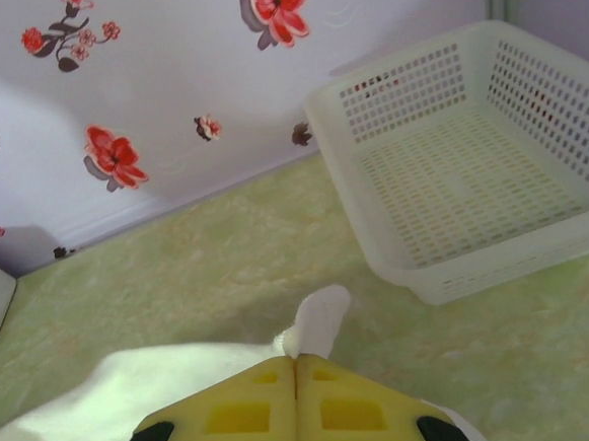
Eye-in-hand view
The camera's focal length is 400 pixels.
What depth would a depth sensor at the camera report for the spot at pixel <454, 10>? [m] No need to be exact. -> 0.54 m.
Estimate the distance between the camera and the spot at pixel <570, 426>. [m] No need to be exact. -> 0.28 m.
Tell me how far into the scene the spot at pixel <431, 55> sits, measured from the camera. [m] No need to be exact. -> 0.52 m.
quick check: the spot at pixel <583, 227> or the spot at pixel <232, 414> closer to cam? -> The spot at pixel <232, 414>.
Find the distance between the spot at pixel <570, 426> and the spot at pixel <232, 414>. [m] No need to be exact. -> 0.32 m.
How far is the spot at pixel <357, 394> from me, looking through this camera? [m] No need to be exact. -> 0.07 m.
